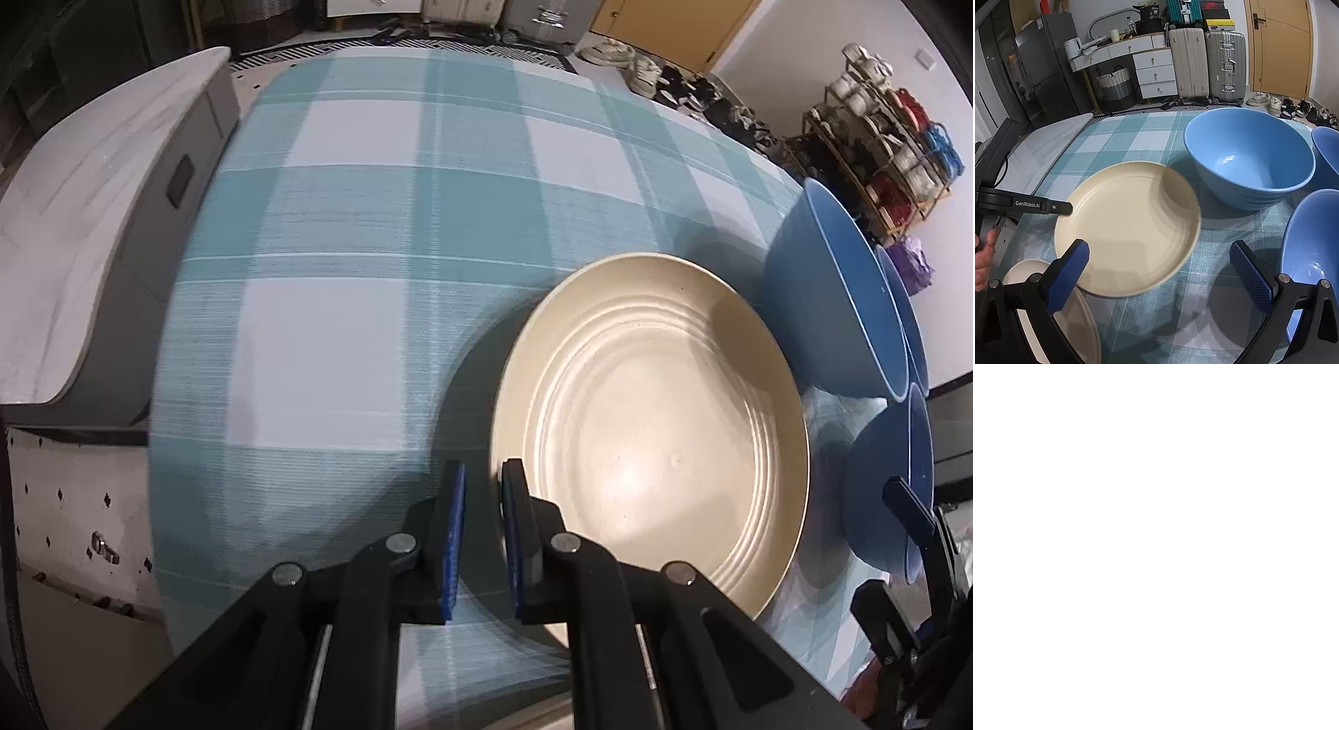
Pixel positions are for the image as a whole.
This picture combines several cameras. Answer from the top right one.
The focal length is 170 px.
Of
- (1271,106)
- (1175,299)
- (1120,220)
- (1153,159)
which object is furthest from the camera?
(1271,106)

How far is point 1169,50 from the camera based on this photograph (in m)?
1.159

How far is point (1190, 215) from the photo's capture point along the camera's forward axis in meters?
0.211

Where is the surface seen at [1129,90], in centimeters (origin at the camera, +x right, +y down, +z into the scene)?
(-27.9, -93.7, 157.4)

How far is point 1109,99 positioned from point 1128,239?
173.8cm

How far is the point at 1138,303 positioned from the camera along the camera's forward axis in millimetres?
152

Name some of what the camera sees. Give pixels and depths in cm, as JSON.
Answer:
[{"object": "large bowl", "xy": [1248, 156], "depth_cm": 24.9}]

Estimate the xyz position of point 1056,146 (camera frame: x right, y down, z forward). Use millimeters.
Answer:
(-437, -161, 644)

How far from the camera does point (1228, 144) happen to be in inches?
9.83

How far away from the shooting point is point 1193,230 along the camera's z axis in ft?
0.625

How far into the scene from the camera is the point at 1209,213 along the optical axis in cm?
21.6

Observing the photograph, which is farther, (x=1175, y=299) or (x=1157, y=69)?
(x=1157, y=69)

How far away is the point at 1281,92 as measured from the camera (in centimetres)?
153.4

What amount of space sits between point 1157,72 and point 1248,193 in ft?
5.121

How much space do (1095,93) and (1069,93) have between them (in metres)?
0.338

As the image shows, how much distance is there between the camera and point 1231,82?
1246 millimetres

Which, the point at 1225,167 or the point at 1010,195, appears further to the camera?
the point at 1225,167

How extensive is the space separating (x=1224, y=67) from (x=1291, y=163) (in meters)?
1.431
